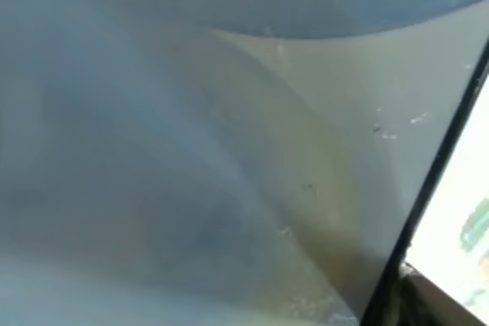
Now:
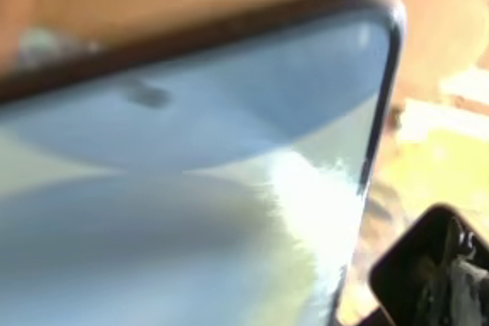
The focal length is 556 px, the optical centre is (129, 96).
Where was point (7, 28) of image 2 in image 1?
out of view
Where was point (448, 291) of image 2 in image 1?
on the gripper
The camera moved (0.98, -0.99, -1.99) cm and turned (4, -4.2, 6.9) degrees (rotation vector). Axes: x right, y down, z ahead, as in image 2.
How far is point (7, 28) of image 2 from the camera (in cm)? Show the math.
Same point in image 1: out of view, so can't triangulate
Depth by eye ≈ 77.2 cm
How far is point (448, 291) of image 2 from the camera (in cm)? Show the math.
Same point in image 1: it moves with the camera, so can't triangulate
Depth by eye ≈ 9.2 cm
